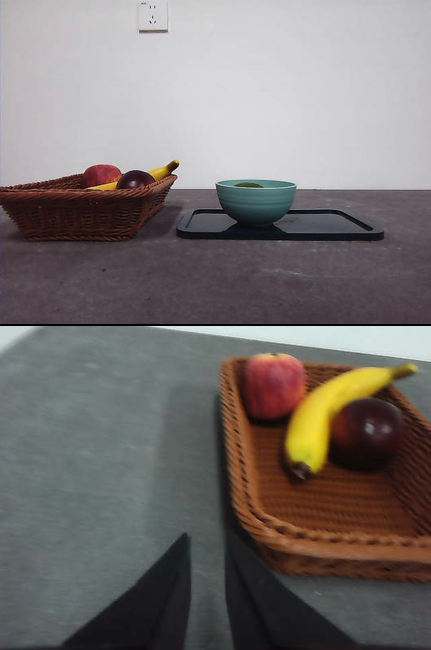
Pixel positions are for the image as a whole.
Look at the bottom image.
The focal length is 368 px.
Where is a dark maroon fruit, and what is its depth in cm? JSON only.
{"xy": [366, 432], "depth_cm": 32.9}
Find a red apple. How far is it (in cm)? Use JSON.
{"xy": [274, 383], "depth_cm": 37.5}
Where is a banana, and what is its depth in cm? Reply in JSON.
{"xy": [324, 409], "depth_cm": 36.7}
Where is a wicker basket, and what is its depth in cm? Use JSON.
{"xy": [333, 539], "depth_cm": 20.6}
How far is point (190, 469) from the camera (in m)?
0.344
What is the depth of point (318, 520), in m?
0.295
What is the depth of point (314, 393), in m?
0.391
